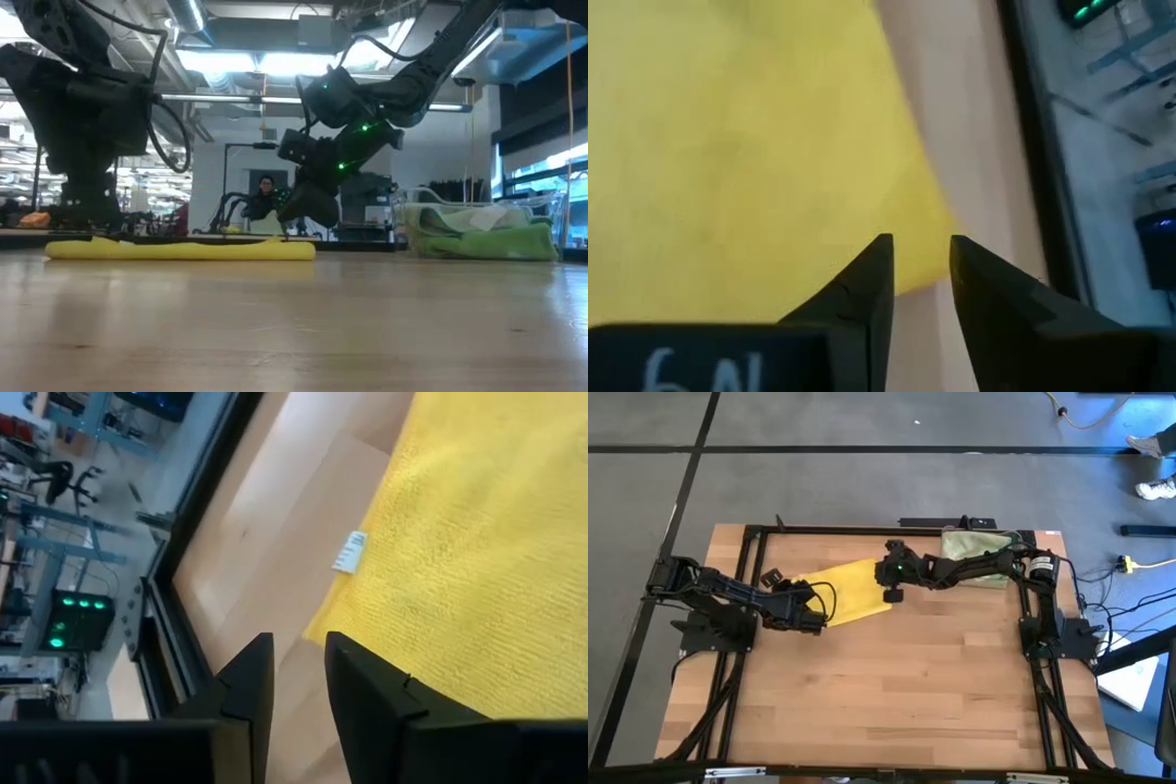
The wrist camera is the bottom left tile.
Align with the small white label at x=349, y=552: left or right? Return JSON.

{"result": "right"}

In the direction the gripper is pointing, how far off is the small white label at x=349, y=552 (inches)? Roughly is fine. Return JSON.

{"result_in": 3}

